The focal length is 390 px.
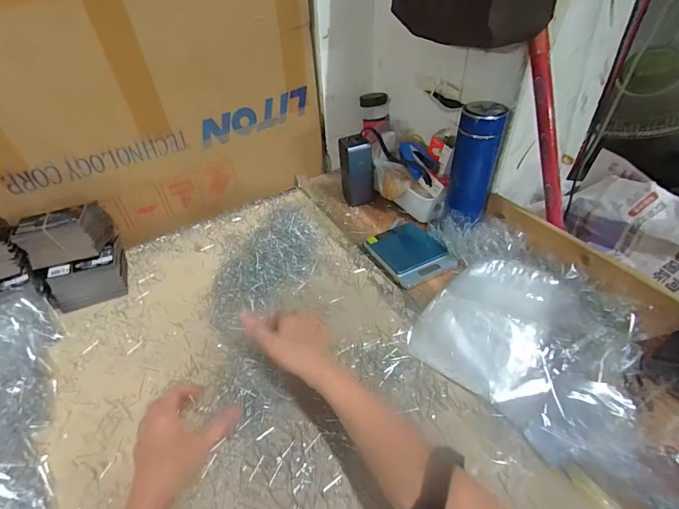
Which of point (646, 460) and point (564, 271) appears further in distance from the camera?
point (564, 271)

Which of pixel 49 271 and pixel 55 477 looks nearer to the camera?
pixel 55 477

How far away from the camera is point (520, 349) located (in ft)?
1.54

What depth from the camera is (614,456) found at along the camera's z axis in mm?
405

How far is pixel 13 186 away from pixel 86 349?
0.27 metres

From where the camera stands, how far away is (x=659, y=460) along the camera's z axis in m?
0.40

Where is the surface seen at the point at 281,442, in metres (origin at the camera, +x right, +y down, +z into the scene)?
(-0.066, 0.211, 0.434)

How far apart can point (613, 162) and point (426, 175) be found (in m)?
0.27

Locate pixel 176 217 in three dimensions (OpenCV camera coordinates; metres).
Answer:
(-0.311, -0.070, 0.723)

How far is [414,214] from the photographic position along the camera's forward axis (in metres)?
0.70

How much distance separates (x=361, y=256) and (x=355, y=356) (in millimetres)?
194

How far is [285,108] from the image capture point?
71.9 cm

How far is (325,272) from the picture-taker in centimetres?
63.0

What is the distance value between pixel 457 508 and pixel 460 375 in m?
0.19

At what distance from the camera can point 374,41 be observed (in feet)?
2.42

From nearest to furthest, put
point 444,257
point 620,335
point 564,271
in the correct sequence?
point 620,335 < point 564,271 < point 444,257

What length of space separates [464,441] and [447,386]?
6.3cm

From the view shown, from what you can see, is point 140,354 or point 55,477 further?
point 140,354

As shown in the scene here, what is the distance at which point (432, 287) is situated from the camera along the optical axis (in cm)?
59.5

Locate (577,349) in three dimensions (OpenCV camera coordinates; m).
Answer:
(0.279, 0.113, 0.470)

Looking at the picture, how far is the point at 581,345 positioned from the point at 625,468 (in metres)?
0.13

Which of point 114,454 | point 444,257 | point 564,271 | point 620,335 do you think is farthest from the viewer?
point 444,257

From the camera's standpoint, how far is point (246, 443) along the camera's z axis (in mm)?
434
